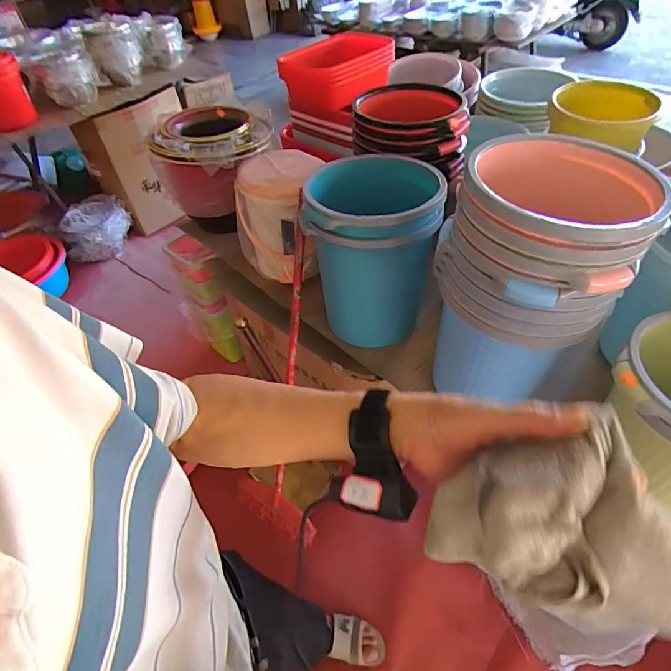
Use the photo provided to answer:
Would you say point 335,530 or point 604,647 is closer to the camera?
point 604,647

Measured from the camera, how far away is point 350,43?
4.108ft

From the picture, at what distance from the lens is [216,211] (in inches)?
47.13

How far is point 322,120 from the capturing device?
135.6 cm

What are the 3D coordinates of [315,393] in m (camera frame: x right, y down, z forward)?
(-0.019, 0.053, 0.406)

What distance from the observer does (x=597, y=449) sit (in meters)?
0.269

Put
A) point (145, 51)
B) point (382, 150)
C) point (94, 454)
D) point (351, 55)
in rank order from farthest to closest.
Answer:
point (145, 51) → point (351, 55) → point (382, 150) → point (94, 454)

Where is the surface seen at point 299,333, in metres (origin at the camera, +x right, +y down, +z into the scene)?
(-0.090, -0.005, 1.114)

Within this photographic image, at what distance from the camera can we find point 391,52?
1.338m

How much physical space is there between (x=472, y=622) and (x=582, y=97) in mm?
1402

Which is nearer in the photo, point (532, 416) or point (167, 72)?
point (532, 416)

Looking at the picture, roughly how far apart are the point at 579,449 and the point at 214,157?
1.079 m

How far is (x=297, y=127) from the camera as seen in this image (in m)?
1.442

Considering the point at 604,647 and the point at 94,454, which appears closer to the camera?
the point at 94,454

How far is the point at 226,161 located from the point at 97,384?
0.953 metres

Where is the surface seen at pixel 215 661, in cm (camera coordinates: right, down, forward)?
(-10.6, 28.8, 39.1)

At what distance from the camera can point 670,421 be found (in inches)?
21.68

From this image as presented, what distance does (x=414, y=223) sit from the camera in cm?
78.8

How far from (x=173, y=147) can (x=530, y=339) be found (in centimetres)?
92.8

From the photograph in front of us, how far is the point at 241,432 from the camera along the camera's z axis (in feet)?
1.325

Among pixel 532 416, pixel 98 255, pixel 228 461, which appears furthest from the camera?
pixel 98 255

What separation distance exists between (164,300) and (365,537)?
1.607m

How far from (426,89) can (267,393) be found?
101.6cm
